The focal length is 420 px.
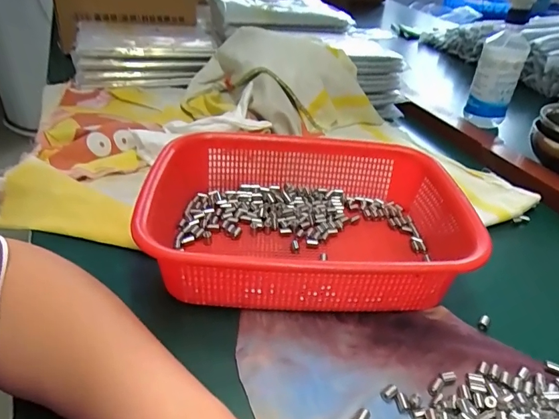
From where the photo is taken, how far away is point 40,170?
45.6cm

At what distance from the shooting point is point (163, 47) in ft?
2.452

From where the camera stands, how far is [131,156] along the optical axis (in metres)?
0.523

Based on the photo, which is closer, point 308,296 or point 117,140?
point 308,296

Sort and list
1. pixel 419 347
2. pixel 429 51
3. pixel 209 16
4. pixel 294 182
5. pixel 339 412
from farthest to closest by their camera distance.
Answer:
1. pixel 429 51
2. pixel 209 16
3. pixel 294 182
4. pixel 419 347
5. pixel 339 412

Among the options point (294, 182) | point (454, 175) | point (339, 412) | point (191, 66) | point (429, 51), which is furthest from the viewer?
point (429, 51)

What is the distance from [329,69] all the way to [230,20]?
8.63 inches

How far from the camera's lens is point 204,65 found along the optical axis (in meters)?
0.773

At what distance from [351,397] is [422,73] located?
45.97 inches

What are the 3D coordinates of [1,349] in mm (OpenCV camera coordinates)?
(-159, 80, 244)

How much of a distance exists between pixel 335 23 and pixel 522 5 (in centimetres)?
30.5

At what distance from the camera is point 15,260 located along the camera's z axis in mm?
277

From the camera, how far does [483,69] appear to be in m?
0.671

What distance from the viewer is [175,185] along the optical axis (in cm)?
44.2

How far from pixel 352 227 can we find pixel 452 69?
855 millimetres

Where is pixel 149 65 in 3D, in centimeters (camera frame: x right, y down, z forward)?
(-22.8, -25.4, 74.1)

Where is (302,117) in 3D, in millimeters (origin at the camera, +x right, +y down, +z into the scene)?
(34, -137, 620)

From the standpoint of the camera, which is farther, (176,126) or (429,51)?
(429,51)

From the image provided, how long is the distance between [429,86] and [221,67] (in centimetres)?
79.8

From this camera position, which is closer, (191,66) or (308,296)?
(308,296)

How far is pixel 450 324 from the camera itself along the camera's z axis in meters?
0.346

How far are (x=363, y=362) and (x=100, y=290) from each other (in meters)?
0.196

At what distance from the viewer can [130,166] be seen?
1.666ft
